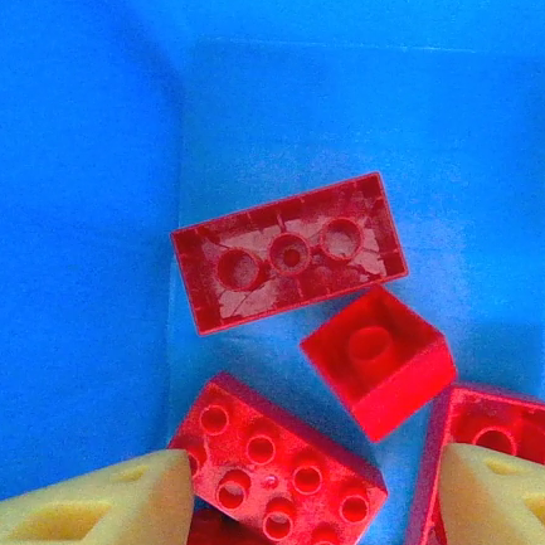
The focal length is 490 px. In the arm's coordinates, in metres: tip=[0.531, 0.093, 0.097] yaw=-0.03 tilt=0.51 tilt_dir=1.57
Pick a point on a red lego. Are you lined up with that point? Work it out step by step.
Red lego: pixel (291, 485)
Where the gripper would land: (319, 405)
Gap right in the image ≈ -0.008 m
Gap up in the image ≈ -0.018 m
Image right, in the arm's axes = (cos(yaw), sin(yaw)) = (cos(-0.03), sin(-0.03)) = (1.000, -0.030)
Image up, in the arm's axes = (-sin(yaw), cos(yaw)) = (0.030, 1.000)
Move = gap right · image right + gap up · image up = -0.008 · (1.000, -0.030) + (-0.018) · (0.030, 1.000) = (-0.009, -0.018) m
Target = tip + move = (0.531, 0.093) + (-0.009, -0.018) = (0.522, 0.075) m
Distance to move = √((-0.009)² + (-0.018)²) = 0.02012 m
Lined up (within 0.02 m)? 0.02012 ≥ 0.02, so no
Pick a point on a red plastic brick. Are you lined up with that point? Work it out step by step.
Red plastic brick: pixel (266, 259)
Where the gripper would land: (319, 405)
Gap right in the image ≈ -0.015 m
Gap up in the image ≈ 0.047 m
Image right, in the arm's axes = (cos(yaw), sin(yaw)) = (cos(-0.03), sin(-0.03)) = (1.000, -0.030)
Image up, in the arm's axes = (-sin(yaw), cos(yaw)) = (0.030, 1.000)
Move = gap right · image right + gap up · image up = -0.015 · (1.000, -0.030) + 0.047 · (0.030, 1.000) = (-0.014, 0.047) m
Target = tip + move = (0.531, 0.093) + (-0.014, 0.047) = (0.517, 0.140) m
Distance to move = √((-0.014)² + 0.047²) = 0.049 m
Lined up (within 0.02 m)? 0.049 ≥ 0.02, so no
